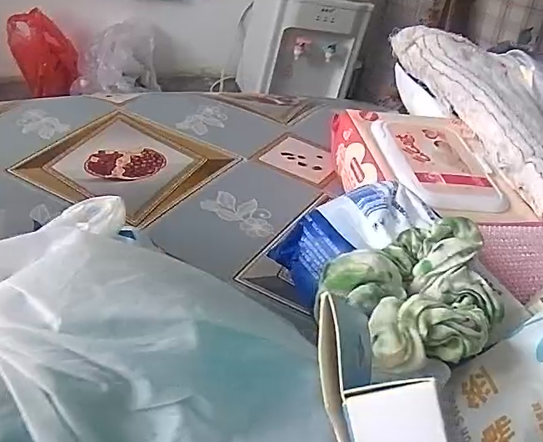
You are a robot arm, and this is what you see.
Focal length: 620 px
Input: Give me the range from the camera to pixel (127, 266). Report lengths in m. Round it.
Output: Roughly 0.18 m.
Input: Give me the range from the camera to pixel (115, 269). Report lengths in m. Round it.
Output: Roughly 0.18 m.
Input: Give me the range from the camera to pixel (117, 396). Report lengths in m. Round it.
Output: Roughly 0.16 m.
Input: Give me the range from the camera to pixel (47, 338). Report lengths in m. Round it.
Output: Roughly 0.16 m.
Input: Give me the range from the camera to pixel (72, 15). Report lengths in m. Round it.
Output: Roughly 1.53 m.
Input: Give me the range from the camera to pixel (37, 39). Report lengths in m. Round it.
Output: Roughly 1.41 m.
